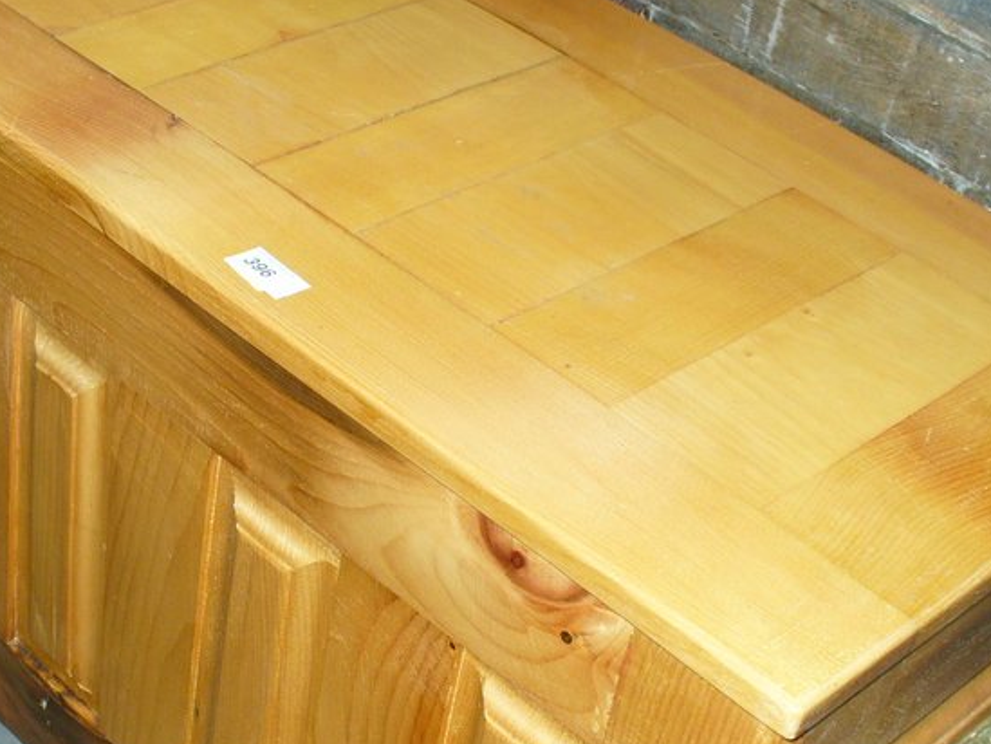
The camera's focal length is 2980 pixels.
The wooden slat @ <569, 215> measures 0.08 metres across.
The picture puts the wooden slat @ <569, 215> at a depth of 1.76 metres.
